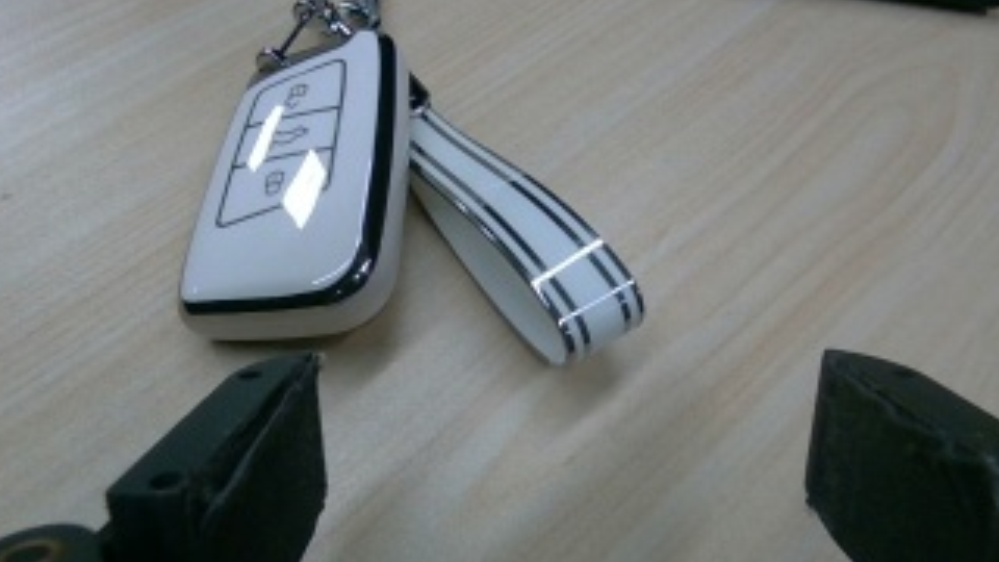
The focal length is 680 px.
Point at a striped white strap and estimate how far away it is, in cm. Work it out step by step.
Location: (532, 238)
Endpoints: (464, 263), (548, 189)
Span in pixels = √((548 − 464)² + (263 − 189)²) = 112 px
Actual span ≈ 2.2 cm
Depth = focal length × actual span / span in pixels = 680 × 2.2 / 112 = 13.4 cm
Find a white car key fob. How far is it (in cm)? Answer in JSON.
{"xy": [298, 185], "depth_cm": 12.3}
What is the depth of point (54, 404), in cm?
12.2
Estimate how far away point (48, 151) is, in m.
0.148
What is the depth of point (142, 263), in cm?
13.7
